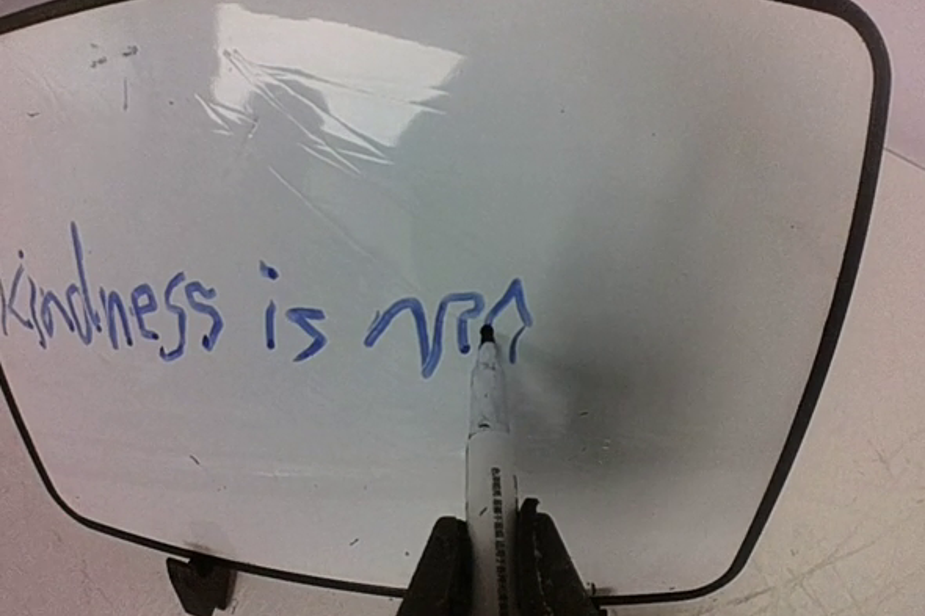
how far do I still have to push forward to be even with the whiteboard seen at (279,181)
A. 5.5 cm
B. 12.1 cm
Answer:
A
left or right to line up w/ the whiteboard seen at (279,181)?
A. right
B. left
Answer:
B
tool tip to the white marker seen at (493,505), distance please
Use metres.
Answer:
0.011 m
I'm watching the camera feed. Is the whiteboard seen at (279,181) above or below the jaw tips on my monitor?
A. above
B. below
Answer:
A
